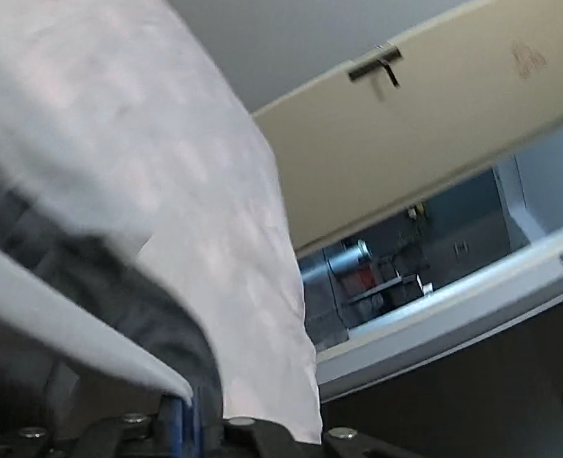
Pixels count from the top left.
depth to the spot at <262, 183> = 40.0 inches
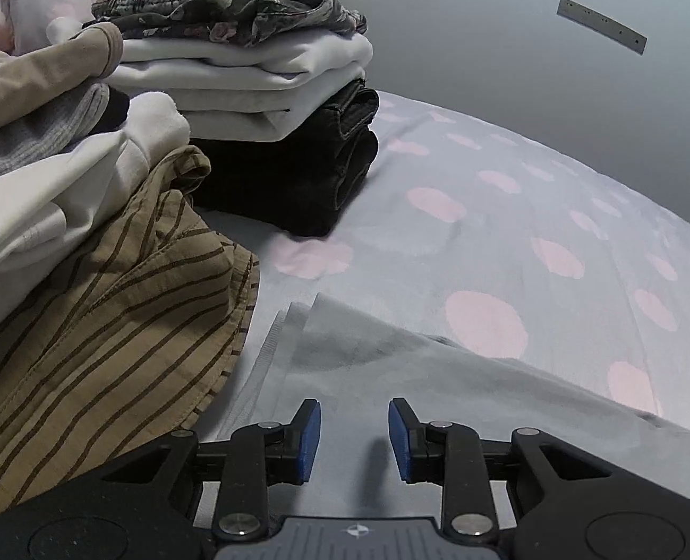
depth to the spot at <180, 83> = 8.9 inches
